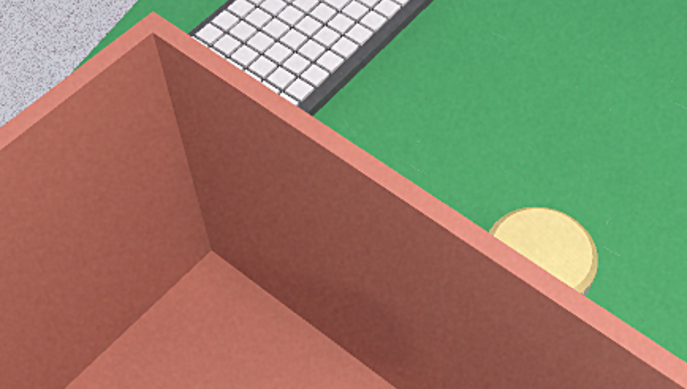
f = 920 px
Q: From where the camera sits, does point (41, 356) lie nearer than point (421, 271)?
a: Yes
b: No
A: b
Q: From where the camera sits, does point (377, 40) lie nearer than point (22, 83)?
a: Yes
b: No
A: a
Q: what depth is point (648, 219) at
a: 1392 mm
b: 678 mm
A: b
